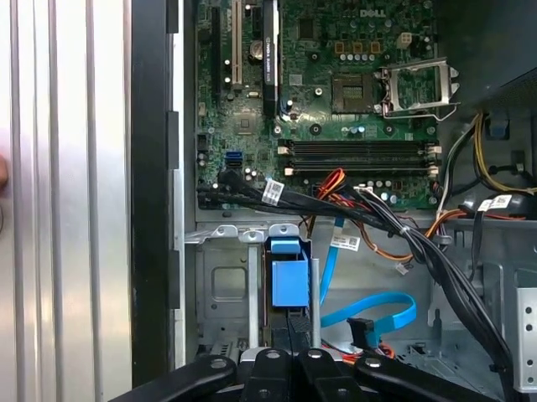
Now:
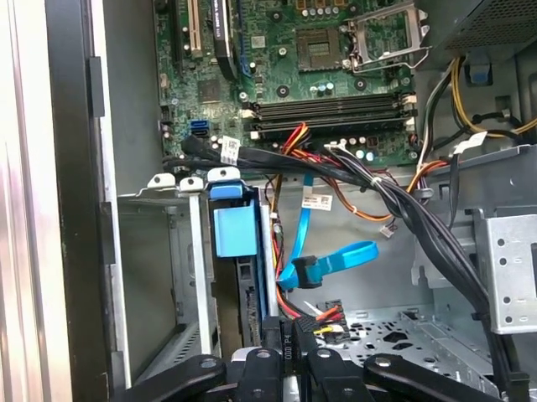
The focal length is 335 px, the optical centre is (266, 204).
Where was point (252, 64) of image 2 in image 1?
[290, 102]
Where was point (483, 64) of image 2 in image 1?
[502, 119]
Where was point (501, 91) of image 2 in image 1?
[516, 146]
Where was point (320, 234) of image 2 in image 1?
[339, 267]
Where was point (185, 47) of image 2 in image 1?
[226, 79]
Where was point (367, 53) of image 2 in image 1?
[398, 100]
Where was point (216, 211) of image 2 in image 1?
[274, 263]
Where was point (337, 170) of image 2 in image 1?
[368, 215]
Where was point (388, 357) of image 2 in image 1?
on the gripper
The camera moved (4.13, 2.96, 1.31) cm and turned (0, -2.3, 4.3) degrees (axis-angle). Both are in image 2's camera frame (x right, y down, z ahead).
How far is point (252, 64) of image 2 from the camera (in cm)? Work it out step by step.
Match in image 1: (290, 102)
Lens distortion: small
With the camera's turn undone = (290, 102) rotated by (0, 2.3, -4.3) degrees = (296, 100)
Disparity in x = 296 - 252 = 44 px
Pixels from centre = 296 - 266 = 30 px
Depth = (focal length × move right - pixels from centre × move ahead) / disparity = (335 × 4.13 - 30 × 1.31) / 44 = (1383.55 - 39.3) / 44 = 1344.25 / 44 = 30.6 cm
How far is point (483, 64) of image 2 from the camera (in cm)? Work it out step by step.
Match in image 1: (502, 119)
Lens distortion: small
With the camera's turn undone = (502, 119) rotated by (0, 2.3, -4.3) degrees = (515, 98)
Disparity in y = 98 - 64 = 34 px
Pixels from centre = 98 - 204 = -106 px
Depth = (focal length × move down - pixels from centre × move ahead) / disparity = (335 × 2.96 - (-106) × 1.31) / 34 = (991.6 - (-138.86)) / 34 = 1130.46 / 34 = 33.2 cm
